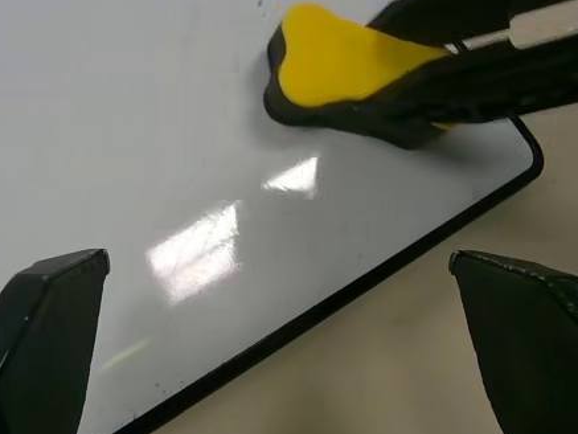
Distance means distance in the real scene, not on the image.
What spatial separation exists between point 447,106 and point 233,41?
8.0 cm

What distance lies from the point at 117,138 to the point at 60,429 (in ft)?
0.345

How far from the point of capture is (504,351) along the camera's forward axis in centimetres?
9.0

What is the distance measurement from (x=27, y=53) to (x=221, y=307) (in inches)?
4.06

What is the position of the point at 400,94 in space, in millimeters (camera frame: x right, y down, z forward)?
(34, -38, 167)

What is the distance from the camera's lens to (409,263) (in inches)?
6.99

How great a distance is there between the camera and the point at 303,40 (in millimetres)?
172

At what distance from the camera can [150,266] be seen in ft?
0.484

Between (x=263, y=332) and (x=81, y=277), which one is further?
(x=263, y=332)

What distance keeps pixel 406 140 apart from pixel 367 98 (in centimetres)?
2.5

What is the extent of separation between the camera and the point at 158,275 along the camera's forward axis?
14.7 centimetres

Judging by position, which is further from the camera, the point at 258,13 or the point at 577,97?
the point at 258,13

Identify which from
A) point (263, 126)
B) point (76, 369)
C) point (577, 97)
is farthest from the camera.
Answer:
point (263, 126)

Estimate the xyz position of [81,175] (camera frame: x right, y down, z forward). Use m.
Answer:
(-0.062, -0.013, 0.152)

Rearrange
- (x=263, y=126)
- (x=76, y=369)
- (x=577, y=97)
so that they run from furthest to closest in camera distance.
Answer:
(x=263, y=126) > (x=577, y=97) > (x=76, y=369)

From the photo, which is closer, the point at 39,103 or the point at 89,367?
the point at 89,367

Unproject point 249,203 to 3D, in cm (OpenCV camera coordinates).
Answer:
(-1.3, -0.4, 16.7)

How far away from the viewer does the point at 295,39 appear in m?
0.171

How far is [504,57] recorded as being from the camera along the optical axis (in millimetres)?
153

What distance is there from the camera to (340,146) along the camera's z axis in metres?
0.187

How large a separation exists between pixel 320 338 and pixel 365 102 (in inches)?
3.07

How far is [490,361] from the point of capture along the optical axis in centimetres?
9.5
